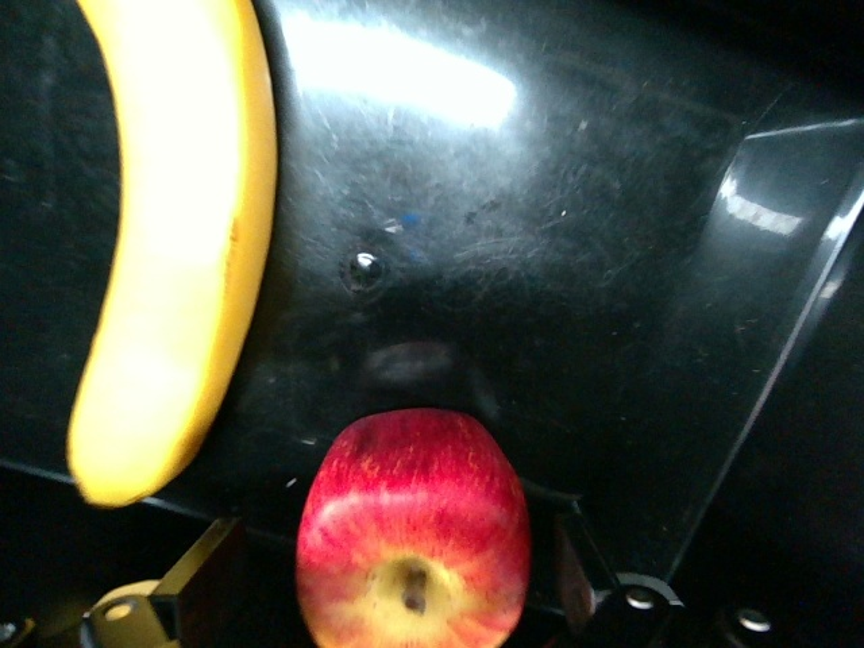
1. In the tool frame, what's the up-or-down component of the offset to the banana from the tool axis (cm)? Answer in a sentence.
The up/down offset of the banana from the tool axis, in the tool frame, is 12.8 cm up.
